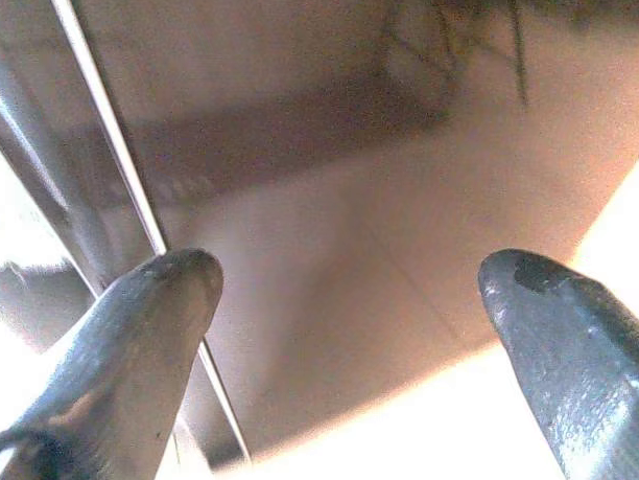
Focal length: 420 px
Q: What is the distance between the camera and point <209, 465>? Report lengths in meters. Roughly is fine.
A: 0.68 meters
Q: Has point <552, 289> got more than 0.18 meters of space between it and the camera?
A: No
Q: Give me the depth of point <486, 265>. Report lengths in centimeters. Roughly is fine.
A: 10 centimeters
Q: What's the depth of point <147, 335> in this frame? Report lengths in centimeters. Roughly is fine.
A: 6 centimeters
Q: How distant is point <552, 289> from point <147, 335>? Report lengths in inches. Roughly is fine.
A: 3 inches
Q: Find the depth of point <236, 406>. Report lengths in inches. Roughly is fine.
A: 23 inches
